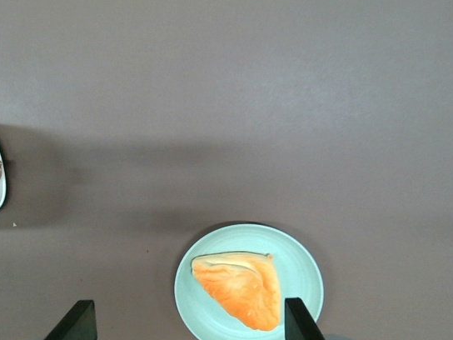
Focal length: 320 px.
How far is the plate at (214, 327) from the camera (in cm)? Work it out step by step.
Physical size ~ 19.9 cm
Edges: (198, 338), (297, 241)
Size in the image = sqrt((297 - 198)**2 + (338 - 241)**2) = 139 px
Depth = focal length * physical size / size in the image = 320 * 19.9 / 139 = 45.8 cm
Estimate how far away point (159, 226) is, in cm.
44.8
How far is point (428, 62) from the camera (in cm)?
37.7
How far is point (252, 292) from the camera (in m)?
0.408
